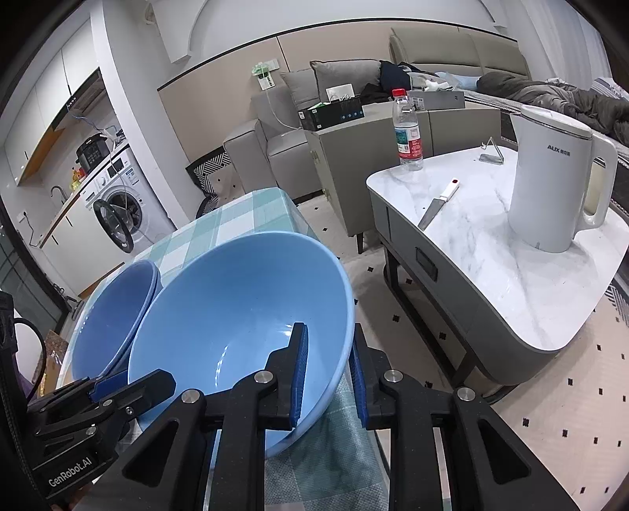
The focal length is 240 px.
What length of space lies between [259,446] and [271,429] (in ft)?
0.044

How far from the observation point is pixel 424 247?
0.420 m

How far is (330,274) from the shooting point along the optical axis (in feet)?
0.478

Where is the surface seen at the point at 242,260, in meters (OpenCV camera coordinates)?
(-0.069, -0.009, 0.194)

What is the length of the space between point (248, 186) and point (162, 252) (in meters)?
0.883

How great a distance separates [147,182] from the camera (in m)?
1.223

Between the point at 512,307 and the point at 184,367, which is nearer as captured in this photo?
the point at 184,367

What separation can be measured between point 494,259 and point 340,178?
0.512m

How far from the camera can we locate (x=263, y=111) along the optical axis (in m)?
1.451

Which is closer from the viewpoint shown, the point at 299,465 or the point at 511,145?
the point at 299,465

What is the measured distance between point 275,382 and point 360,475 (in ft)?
0.380

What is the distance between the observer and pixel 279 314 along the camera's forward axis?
0.647 ft

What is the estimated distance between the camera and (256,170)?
117.8 centimetres

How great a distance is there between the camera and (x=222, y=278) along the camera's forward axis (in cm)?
19.5

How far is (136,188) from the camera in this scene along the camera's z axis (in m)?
1.179

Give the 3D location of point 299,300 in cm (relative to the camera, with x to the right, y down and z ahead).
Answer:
(-2.0, 2.2, 18.3)

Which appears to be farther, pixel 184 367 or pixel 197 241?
pixel 197 241
